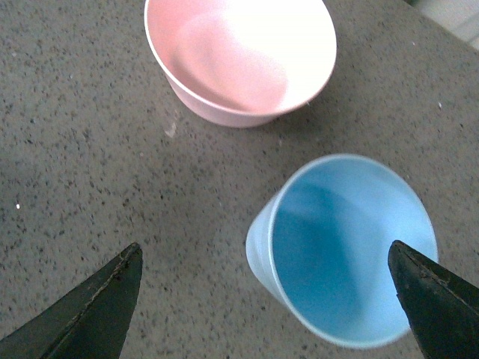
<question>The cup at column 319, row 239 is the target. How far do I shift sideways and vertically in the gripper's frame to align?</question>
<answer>The gripper should go 4.5 centimetres to the right and 6.1 centimetres down.</answer>
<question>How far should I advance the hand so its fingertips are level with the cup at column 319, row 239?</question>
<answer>Something like 7.6 centimetres.</answer>
